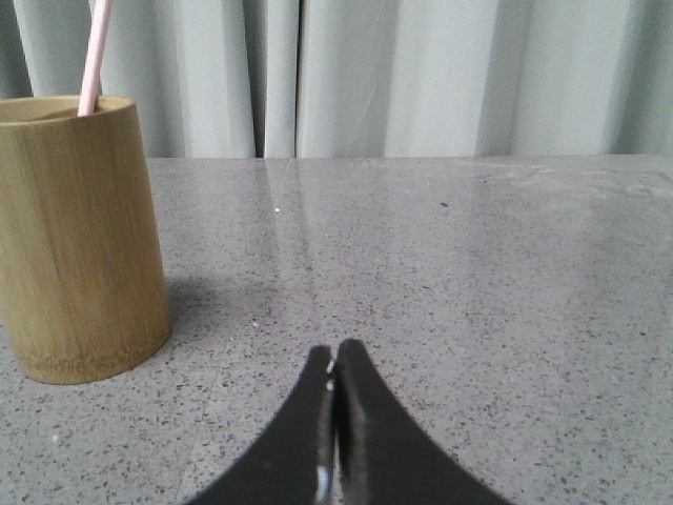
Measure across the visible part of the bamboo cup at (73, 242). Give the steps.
Physical size ~ 15.0 cm
Edge pixels: (52, 96), (94, 378)
Size in pixels = sqrt((94 - 52)**2 + (378 - 96)**2) = 285 px
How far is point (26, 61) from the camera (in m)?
0.644
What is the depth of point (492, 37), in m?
0.622
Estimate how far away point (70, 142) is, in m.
0.217
